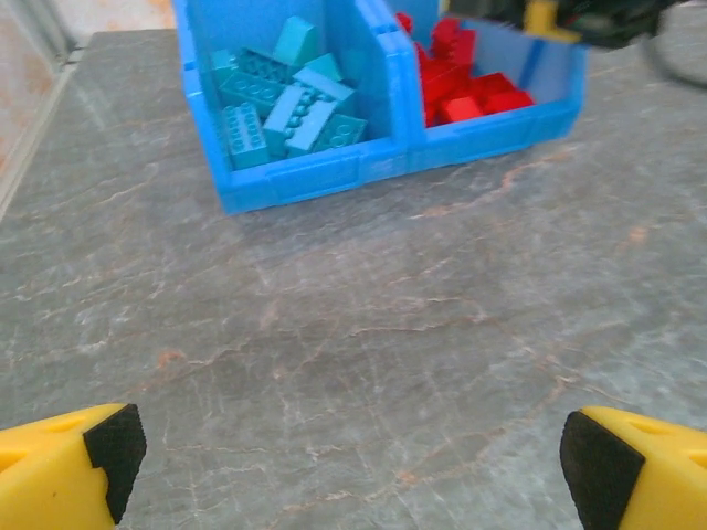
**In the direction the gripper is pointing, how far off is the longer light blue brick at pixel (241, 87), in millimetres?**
~394 mm

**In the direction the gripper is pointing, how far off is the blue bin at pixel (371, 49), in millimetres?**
~304 mm

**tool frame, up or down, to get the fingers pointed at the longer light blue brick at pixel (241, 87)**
Up

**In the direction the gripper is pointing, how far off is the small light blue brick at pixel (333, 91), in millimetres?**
~366 mm

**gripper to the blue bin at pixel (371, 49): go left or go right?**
Right

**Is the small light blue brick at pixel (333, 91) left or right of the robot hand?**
Left

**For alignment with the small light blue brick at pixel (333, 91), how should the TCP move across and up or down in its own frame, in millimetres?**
Left 21 mm / up 43 mm

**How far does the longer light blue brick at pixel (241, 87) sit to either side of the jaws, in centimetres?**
Left 11.4 cm

